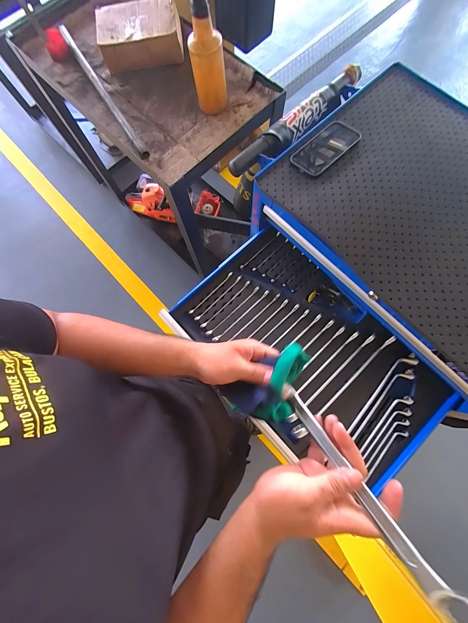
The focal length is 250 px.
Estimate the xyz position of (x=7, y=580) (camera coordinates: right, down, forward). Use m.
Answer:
(-0.124, 0.148, 0.139)

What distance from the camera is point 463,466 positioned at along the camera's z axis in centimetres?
136.8

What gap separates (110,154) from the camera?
1717 millimetres

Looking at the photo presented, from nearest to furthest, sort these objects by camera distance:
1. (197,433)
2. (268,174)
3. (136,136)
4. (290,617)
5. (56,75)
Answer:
(197,433), (268,174), (136,136), (56,75), (290,617)

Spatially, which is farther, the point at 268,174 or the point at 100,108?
the point at 100,108

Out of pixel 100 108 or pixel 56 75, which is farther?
pixel 56 75

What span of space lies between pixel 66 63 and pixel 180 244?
32.48 inches

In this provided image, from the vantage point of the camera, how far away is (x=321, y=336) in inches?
23.58

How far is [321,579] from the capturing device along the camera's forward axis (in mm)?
1213

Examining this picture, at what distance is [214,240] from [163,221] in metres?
0.334

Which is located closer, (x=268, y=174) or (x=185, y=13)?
(x=268, y=174)

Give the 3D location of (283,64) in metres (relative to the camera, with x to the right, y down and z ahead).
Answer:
(0.366, -1.817, 1.862)

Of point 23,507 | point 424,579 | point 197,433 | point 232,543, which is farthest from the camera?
point 197,433

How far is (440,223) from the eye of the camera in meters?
0.491

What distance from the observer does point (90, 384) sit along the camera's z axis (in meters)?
0.251

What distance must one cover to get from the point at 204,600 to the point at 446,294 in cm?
56.6

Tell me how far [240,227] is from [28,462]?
1427mm

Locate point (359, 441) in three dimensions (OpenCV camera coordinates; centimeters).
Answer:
(27.3, 28.2, 54.9)

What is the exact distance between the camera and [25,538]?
0.504 ft

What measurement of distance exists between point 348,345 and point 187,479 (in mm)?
450

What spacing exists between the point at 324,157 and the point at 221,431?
64.7 centimetres

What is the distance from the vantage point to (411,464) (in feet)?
4.944

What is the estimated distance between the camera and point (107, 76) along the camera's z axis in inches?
32.47
